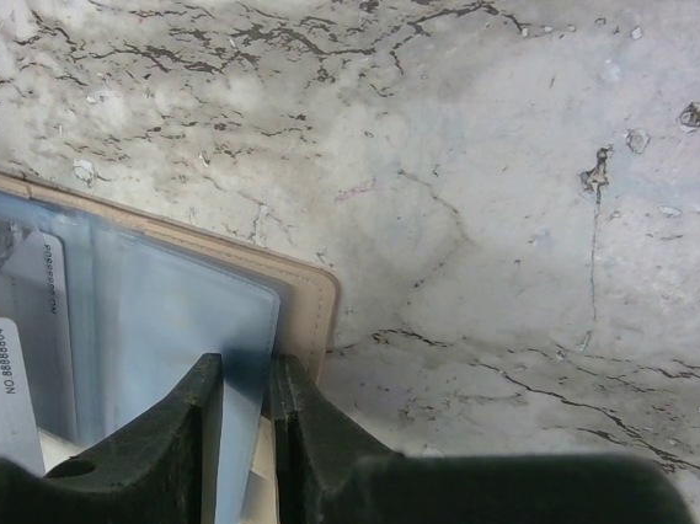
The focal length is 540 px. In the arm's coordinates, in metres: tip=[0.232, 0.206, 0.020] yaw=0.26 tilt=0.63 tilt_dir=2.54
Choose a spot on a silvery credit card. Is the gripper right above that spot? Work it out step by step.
Silvery credit card: at (3, 269)
Where the gripper would land: (252, 360)
Gap right in the image ≈ -0.089 m
Gap up in the image ≈ 0.015 m
Image right, in the arm's axes = (cos(yaw), sin(yaw)) = (cos(0.26), sin(0.26)) = (0.966, 0.257)
Image up, in the arm's axes = (-sin(yaw), cos(yaw)) = (-0.257, 0.966)
Move = gap right × image right + gap up × image up = -0.089 × (0.966, 0.257) + 0.015 × (-0.257, 0.966) = (-0.090, -0.008) m
Target = tip + move = (0.232, 0.206) + (-0.090, -0.008) = (0.142, 0.198) m
Distance to move = √((-0.090)² + (-0.008)²) = 0.090 m
Lined up (within 0.02 m)? 0.090 ≥ 0.02, so no
